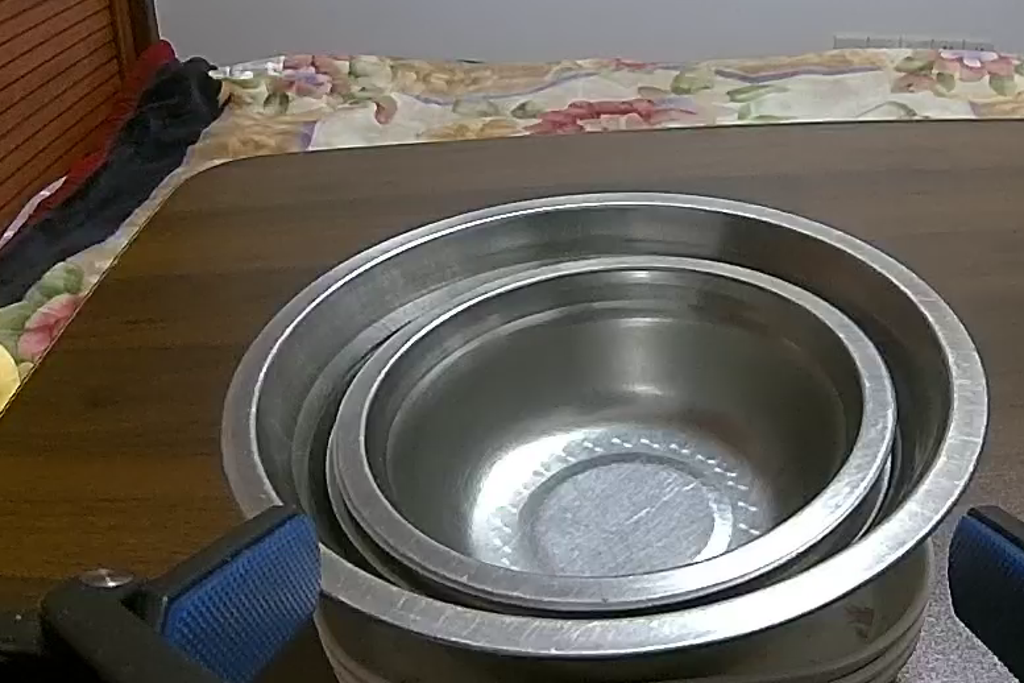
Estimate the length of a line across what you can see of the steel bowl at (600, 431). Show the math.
Physical size: about 13.0 cm
Edge pixels: (328, 442), (894, 427)
Size in pixels = sqrt((894 - 328)^2 + (442 - 427)^2) = 566 px
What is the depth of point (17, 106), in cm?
97.9
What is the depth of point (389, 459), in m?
0.229
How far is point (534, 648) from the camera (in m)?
0.153
